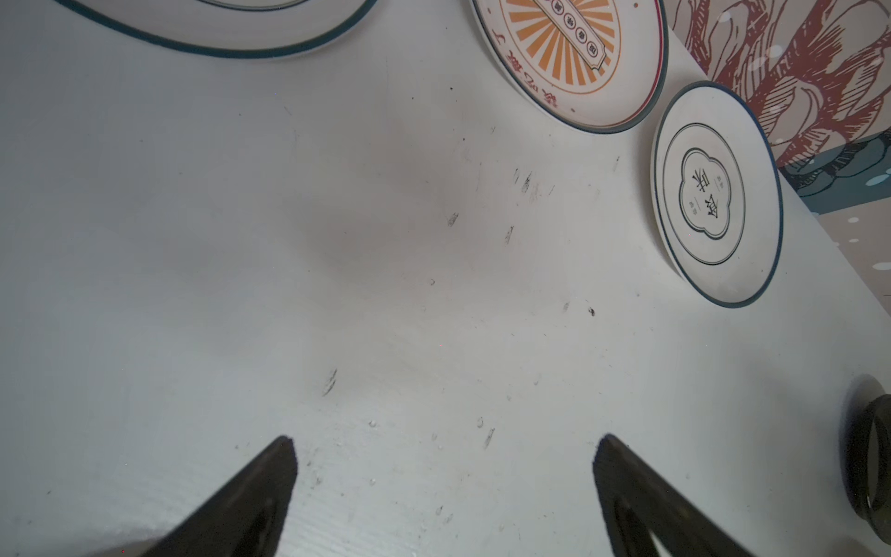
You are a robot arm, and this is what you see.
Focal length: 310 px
In the tool frame, the up-or-down offset from the tool line to the white sunburst plate at pixel x=580, y=53 is 4.7 inches up.
From where the picture was taken, the white sunburst plate at pixel x=580, y=53 is about 9.1 inches away.
To line the gripper up with the white sunburst plate at pixel x=580, y=53, it needs to move 4.1 inches to the right.
